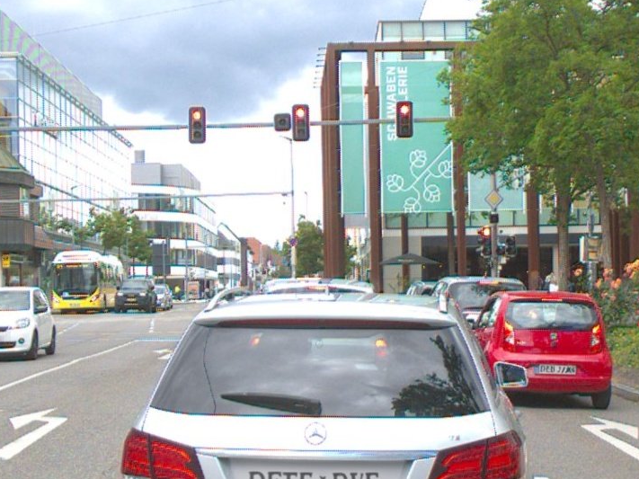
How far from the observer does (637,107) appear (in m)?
31.3

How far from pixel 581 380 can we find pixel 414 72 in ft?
183

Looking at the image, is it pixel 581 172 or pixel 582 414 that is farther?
pixel 581 172

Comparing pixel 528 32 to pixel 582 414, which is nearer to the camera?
pixel 582 414

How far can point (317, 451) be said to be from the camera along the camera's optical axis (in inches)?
220

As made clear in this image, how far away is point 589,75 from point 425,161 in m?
41.0

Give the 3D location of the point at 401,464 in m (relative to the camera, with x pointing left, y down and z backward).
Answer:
(-0.32, 0.84, -5.64)

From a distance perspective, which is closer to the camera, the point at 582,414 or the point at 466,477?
the point at 466,477

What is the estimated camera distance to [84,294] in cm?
7925

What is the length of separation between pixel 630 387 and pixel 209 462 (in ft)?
51.9

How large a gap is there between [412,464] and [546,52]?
2895 centimetres

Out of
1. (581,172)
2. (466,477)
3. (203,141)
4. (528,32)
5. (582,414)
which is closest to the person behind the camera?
(466,477)

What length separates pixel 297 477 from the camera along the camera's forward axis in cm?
560

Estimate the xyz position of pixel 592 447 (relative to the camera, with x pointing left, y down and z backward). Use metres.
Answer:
(-2.65, 1.93, -14.00)

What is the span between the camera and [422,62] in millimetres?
73536

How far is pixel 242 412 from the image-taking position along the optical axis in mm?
5848

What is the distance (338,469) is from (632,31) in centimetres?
2782

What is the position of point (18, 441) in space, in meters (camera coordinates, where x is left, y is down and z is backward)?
(2.88, 1.84, -13.86)

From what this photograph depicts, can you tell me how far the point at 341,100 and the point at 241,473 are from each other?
6812 cm

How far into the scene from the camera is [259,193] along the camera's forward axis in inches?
2894

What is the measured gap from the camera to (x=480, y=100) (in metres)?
32.7

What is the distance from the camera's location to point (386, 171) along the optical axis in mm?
73301

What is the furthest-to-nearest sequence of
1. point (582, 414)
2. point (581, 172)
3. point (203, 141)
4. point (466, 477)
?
point (203, 141), point (581, 172), point (582, 414), point (466, 477)
